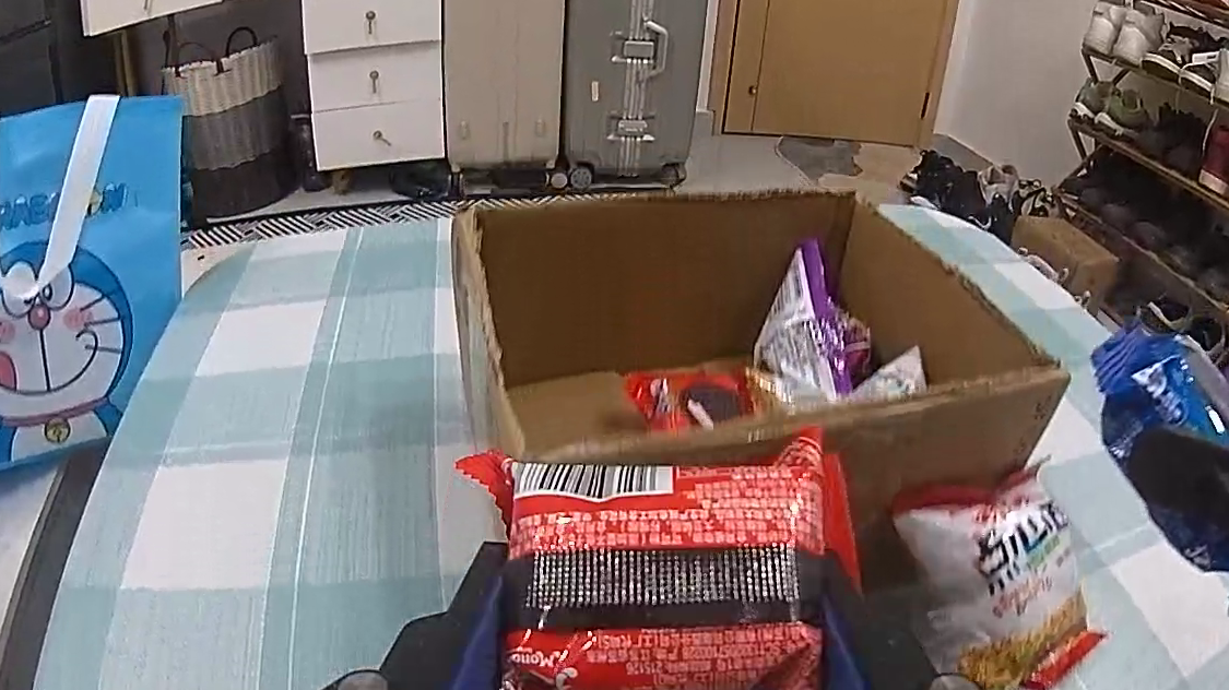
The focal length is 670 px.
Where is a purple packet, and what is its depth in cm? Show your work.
Location: (802, 346)
Endpoints: (757, 341), (841, 313)
Size in the image = √((841 − 757)² + (341 − 313)²) = 89 px
Real size ≈ 4.7 cm
Distance = focal length × real size / size in the image = 670 × 4.7 / 89 = 35.4 cm
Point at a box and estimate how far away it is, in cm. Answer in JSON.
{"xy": [1088, 272], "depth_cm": 159.2}
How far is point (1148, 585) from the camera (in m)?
0.31
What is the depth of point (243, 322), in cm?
43.8
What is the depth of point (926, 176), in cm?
229.7
